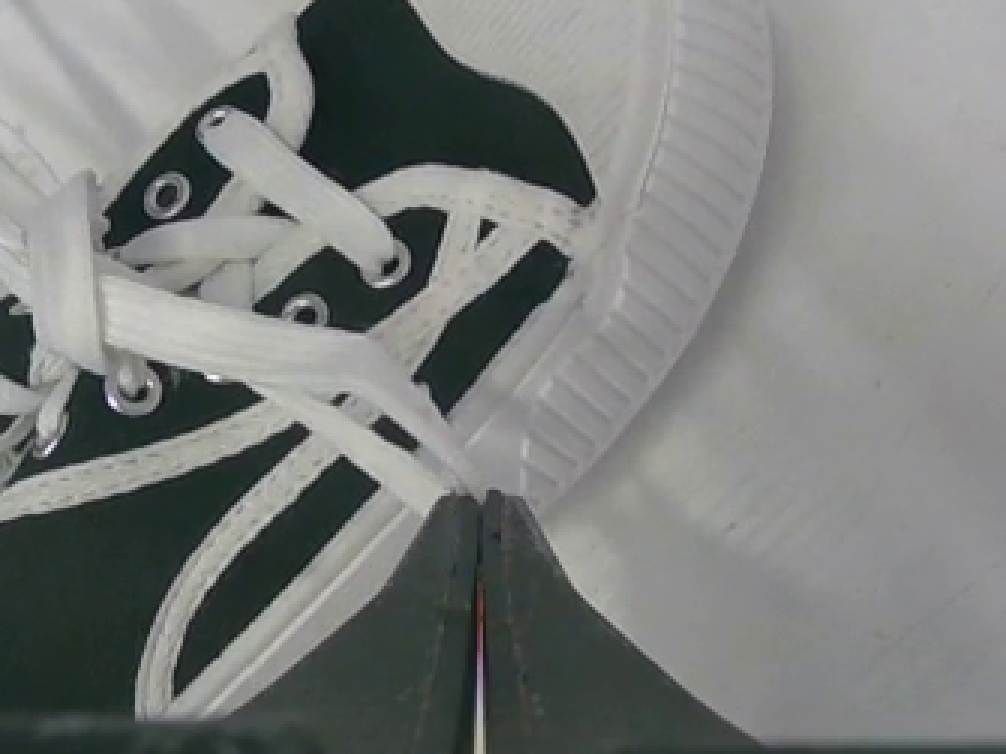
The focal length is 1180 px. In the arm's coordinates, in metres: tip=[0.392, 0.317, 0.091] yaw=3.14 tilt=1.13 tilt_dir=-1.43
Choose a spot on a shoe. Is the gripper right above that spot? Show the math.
Shoe: pixel (412, 265)
Going straight down, the gripper lands at: (597, 566)
Error right in the image ≈ -0.019 m
Error up in the image ≈ 0.044 m
Image right, in the arm's axes = (cos(yaw), sin(yaw)) = (cos(3.14), sin(3.14)) = (-1.000, 0.002)
Image up, in the arm's axes = (-sin(yaw), cos(yaw)) = (-0.002, -1.000)
Move = error right * image right + error up * image up = -0.019 * (-1.000, 0.002) + 0.044 * (-0.002, -1.000) = (0.019, -0.044) m
Target = tip + move = (0.392, 0.317) + (0.019, -0.044) = (0.411, 0.273) m
Length of the move = sqrt(0.019^2 + (-0.044)^2) = 0.048 m
Lined up (within 0.02 m)? 0.048 >= 0.02, so no
